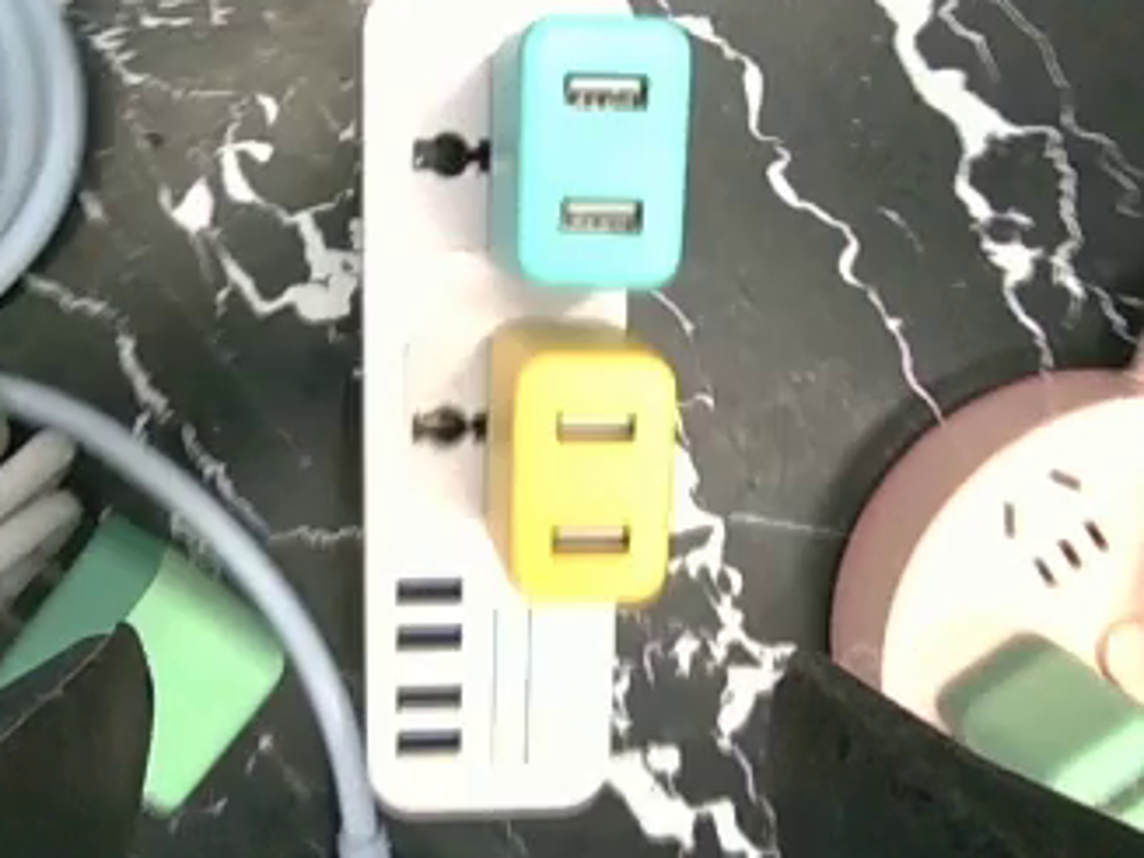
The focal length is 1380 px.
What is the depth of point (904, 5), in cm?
27.5
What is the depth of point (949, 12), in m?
0.276
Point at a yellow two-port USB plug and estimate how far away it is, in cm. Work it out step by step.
Pixel: (582, 432)
Opposite edges: (491, 462), (673, 462)
Size in the image = 673 - 491 = 182 px
Physical size ≈ 2.9 cm
Distance = focal length · physical size / size in the image = 1380 · 2.9 / 182 = 22.0 cm
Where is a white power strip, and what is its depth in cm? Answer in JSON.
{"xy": [488, 684], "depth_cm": 26.8}
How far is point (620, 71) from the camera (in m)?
0.199
